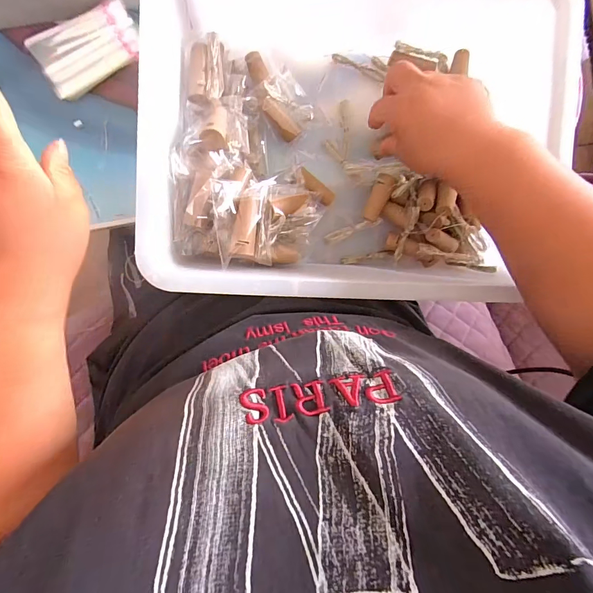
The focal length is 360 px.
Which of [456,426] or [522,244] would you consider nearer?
[456,426]

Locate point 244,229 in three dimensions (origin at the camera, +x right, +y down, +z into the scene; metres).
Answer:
(-0.045, -0.059, 0.304)

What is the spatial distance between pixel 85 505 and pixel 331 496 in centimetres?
11.6

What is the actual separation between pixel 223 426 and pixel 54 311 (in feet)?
0.430

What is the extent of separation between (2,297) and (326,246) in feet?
0.984

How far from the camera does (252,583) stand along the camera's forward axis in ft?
0.539

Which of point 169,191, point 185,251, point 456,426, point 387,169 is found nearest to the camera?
point 456,426

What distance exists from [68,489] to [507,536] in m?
0.198

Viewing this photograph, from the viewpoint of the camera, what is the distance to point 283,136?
1.213 ft

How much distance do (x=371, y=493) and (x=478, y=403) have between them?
7.6 centimetres

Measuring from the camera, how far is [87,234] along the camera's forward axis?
8.97 inches

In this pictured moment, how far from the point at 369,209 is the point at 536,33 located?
8.50 inches

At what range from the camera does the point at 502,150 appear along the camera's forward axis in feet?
0.903

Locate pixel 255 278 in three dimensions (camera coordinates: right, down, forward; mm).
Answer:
(-35, -17, 300)

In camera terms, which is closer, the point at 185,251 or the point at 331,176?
the point at 185,251

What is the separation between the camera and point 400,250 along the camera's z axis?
0.397 meters

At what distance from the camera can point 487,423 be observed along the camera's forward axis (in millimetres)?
197

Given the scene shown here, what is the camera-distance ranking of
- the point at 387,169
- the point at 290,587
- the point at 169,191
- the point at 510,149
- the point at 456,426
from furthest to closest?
1. the point at 387,169
2. the point at 169,191
3. the point at 510,149
4. the point at 456,426
5. the point at 290,587

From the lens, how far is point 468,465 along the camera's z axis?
0.578ft

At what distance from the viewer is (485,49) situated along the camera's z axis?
372 millimetres

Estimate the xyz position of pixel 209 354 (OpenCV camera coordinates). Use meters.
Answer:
(-0.065, 0.041, 0.270)

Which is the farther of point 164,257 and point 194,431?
point 164,257

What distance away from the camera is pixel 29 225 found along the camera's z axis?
19.4 cm
